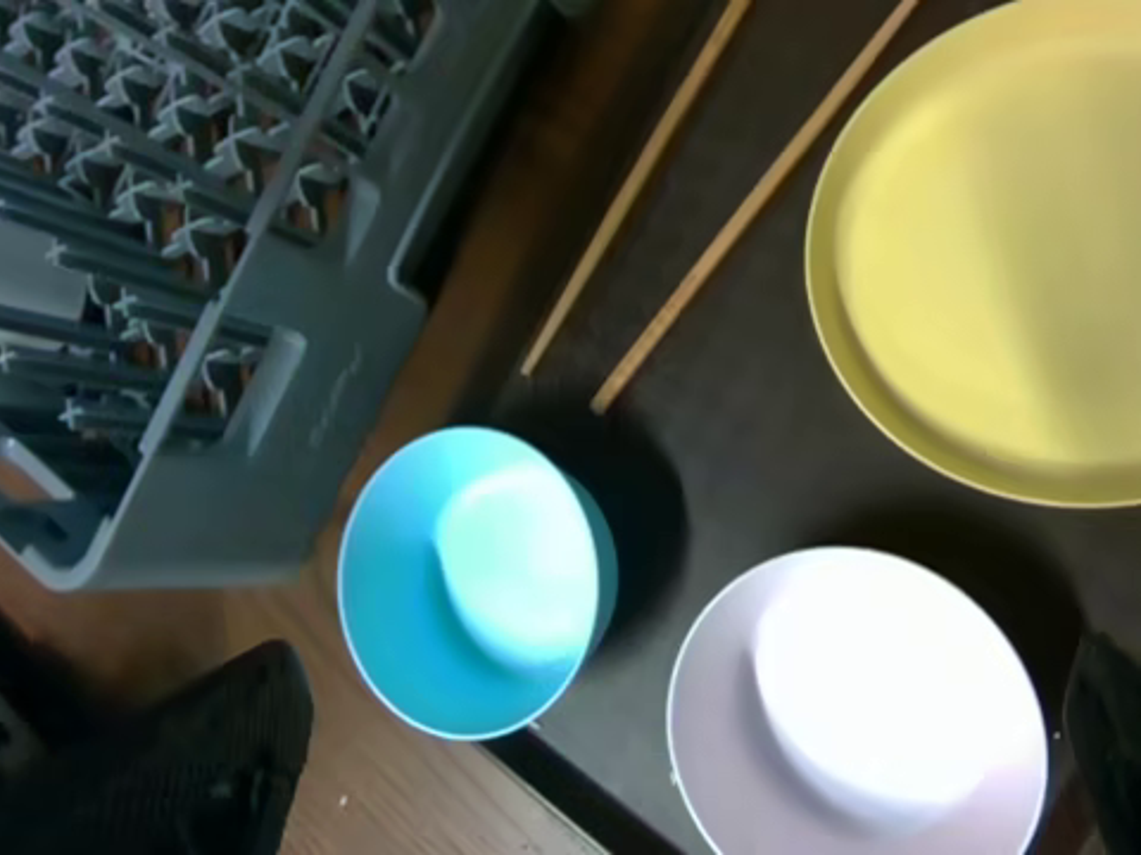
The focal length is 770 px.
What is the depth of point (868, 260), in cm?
30.3
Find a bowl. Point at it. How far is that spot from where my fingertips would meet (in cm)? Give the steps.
Where the fingertips would meet: pixel (671, 707), depth ~ 9.5 cm
Bowl: pixel (476, 568), depth ~ 34.8 cm
Forward = object depth - fingertip depth = 34.8 - 9.5 = 25.3 cm
Right of the fingertips ~ -8.8 cm
Down from the fingertips ~ 3.1 cm
Total distance = sqrt(forward**2 + right**2 + down**2) = sqrt(25.3**2 + (-8.8)**2 + 3.1**2) = 27.0 cm
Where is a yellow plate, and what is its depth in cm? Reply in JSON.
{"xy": [1111, 224], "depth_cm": 27.6}
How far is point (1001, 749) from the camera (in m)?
0.246
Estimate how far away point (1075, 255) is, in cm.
28.0
